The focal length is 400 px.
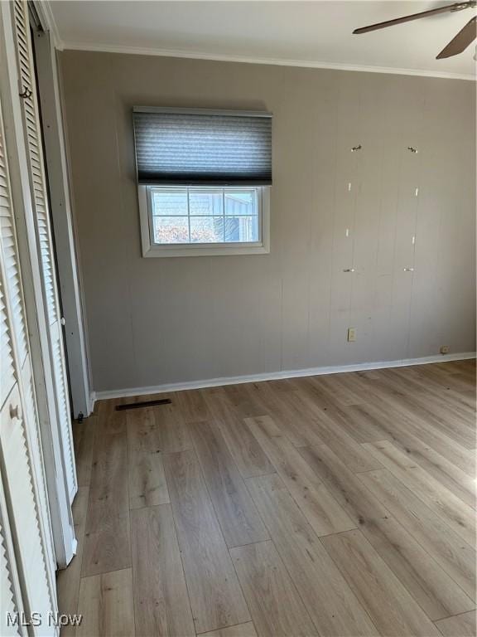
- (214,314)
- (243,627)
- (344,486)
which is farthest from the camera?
(214,314)

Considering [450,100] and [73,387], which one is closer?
[73,387]

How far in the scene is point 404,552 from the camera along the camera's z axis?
164 centimetres

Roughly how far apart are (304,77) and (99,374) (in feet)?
9.15

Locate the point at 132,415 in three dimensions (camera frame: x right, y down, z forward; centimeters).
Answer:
(-76, 70, 286)

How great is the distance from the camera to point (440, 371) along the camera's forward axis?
364 cm

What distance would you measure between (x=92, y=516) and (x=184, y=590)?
0.63 meters

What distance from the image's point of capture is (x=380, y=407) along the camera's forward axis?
9.68 ft

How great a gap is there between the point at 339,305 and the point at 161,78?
2.26m

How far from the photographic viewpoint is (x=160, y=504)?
1.94 metres

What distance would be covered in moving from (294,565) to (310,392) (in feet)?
5.62

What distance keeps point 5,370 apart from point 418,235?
353cm

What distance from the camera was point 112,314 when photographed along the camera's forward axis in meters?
3.03

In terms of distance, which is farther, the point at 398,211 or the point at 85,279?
the point at 398,211

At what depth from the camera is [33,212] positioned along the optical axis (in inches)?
55.7

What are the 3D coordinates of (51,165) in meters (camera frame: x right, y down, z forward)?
(-1.13, -0.92, 2.38)

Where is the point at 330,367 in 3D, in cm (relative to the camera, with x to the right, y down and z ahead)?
(85, 44, 362)

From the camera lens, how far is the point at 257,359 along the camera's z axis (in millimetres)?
3426

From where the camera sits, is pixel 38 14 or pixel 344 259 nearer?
pixel 38 14

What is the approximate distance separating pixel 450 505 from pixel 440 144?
2.96 m

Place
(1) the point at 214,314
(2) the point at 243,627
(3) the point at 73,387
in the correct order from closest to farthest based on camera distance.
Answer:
(2) the point at 243,627, (3) the point at 73,387, (1) the point at 214,314

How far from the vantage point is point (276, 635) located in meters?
1.32

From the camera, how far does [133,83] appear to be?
9.05 ft
